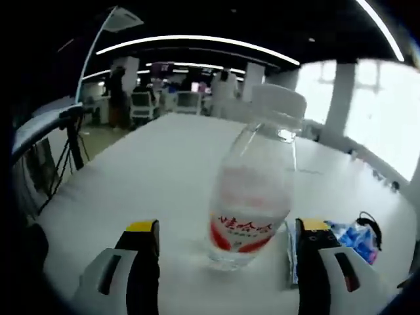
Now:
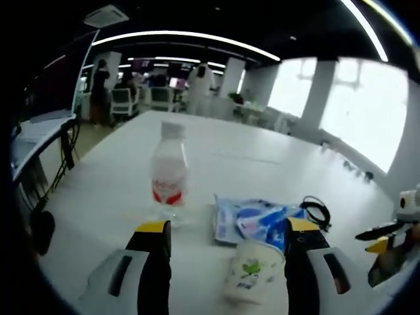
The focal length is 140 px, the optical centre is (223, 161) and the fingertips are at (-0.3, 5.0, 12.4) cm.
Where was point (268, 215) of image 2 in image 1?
[340, 237]
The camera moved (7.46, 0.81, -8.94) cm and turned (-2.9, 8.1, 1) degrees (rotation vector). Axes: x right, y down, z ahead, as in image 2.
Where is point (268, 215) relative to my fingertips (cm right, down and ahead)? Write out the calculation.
In image 1: (340, 237)
Lens distortion: too large to triangulate
Depth ~ 25.8 cm
Right of the camera ~ 9.0 cm
Down from the camera ~ 11.0 cm
From the fingertips = (right, down, depth) - fingertips = (9.0, 11.0, 25.8) - (-0.3, 5.0, 12.4) = (9.3, 6.0, 13.4) cm
Is that point where the fingertips would close? no
